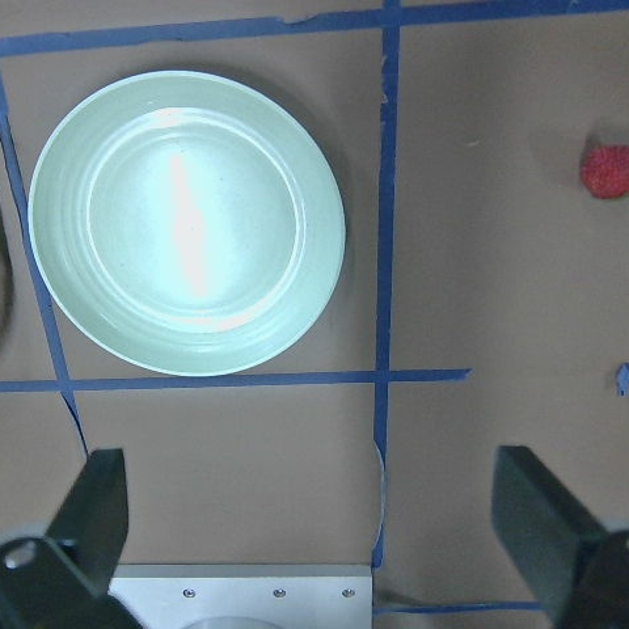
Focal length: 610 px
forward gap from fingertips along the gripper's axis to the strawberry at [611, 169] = 21.4 centimetres
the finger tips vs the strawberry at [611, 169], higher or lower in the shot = lower
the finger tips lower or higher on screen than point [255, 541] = higher
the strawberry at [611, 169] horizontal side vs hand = right
